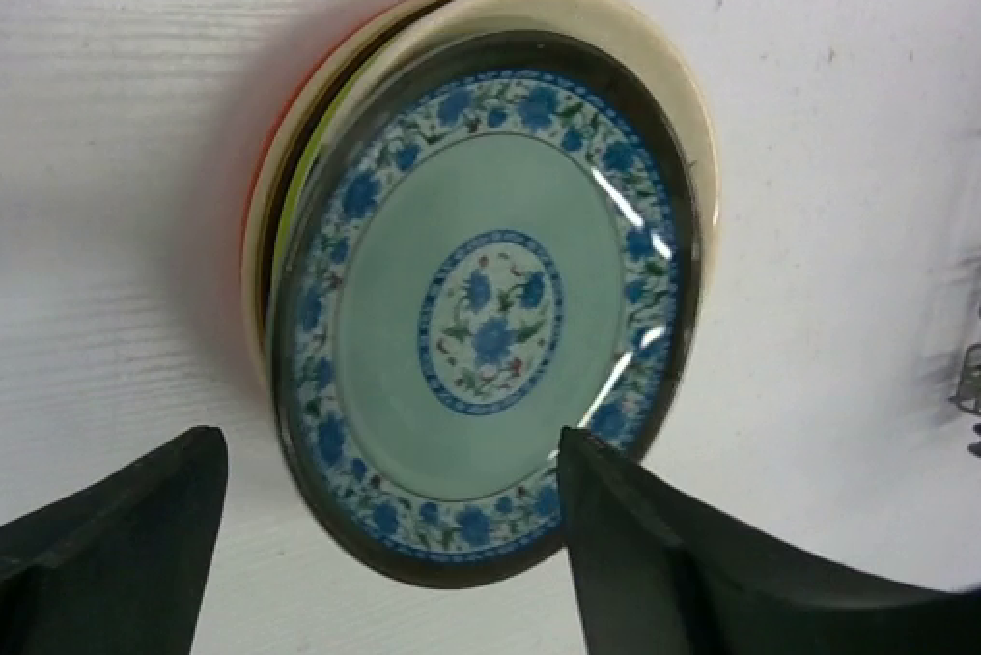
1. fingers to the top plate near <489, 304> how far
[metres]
It's 0.073 metres.
